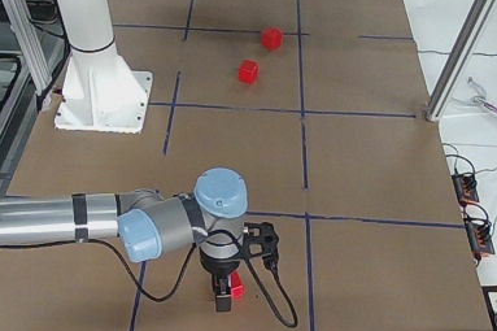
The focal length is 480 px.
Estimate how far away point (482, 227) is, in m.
1.292
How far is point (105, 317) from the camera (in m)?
1.080
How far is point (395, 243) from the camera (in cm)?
119.6
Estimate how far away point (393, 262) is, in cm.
116.3
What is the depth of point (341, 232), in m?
1.216
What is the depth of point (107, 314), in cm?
108.4
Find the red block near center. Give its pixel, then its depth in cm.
(248, 70), 151.8 cm
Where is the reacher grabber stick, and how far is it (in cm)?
(480, 99), 164.5 cm
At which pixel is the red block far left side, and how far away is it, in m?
(271, 36), 1.620 m
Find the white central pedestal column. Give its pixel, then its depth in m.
(100, 92), 1.374 m
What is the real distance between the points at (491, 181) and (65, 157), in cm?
126.1
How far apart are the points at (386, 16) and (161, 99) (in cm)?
92.6
